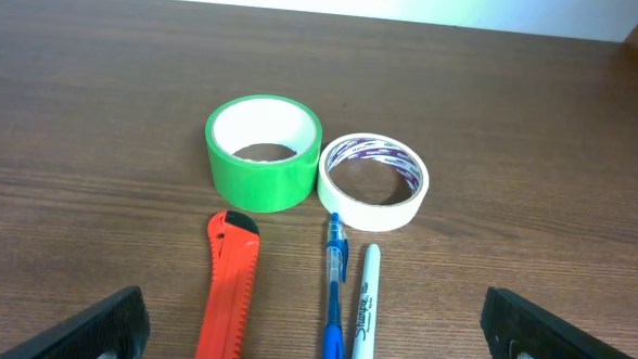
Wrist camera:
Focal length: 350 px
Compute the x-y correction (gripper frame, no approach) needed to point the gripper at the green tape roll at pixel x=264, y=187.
left by 4.0 cm and down by 4.3 cm
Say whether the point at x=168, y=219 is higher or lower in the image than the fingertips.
higher
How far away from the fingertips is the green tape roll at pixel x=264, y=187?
approximately 16.9 cm
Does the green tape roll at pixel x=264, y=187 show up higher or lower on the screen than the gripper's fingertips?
higher
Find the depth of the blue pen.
approximately 25.5 cm
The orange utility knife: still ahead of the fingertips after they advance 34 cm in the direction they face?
no
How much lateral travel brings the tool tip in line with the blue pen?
right by 1.3 cm
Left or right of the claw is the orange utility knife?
left
